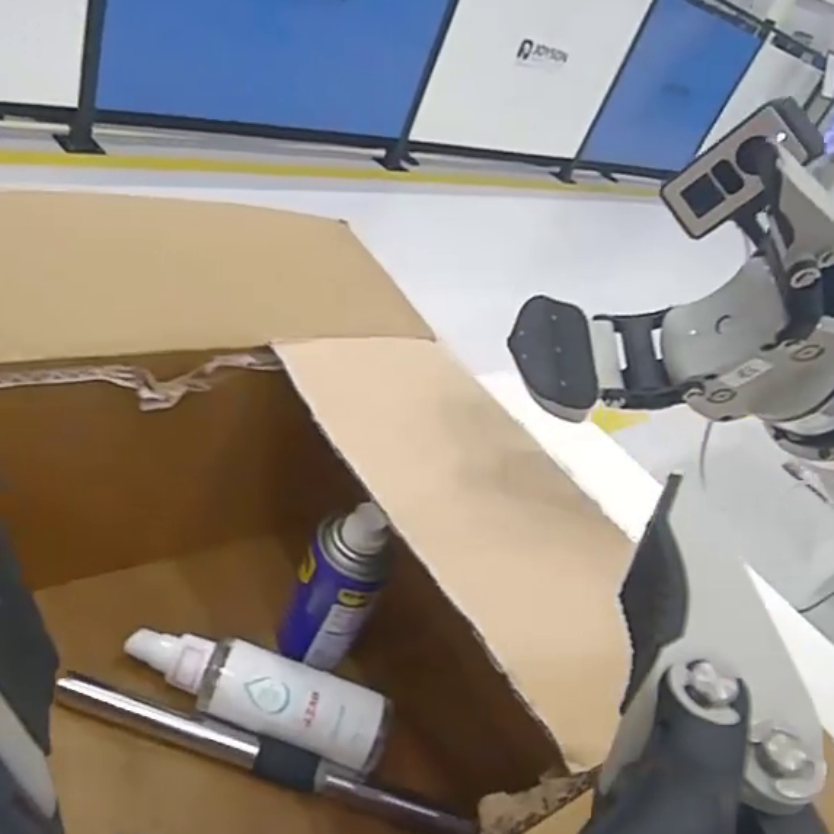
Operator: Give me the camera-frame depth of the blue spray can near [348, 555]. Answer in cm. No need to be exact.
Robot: Close to 34 cm.
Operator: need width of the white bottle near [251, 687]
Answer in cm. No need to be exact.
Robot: It's about 4 cm across.
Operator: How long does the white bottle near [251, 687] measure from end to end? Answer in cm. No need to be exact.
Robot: I'd guess 14 cm.
